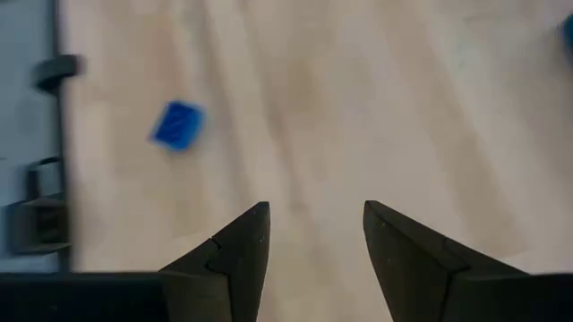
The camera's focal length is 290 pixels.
<question>On which side, left or right, of the fingers is the blue brick located at (x=179, y=123)?</question>
<answer>left</answer>
<question>How much more must the gripper move forward for its fingers to be level with the blue brick located at (x=179, y=123) in cm? Digits only.</question>
<answer>18.9</answer>
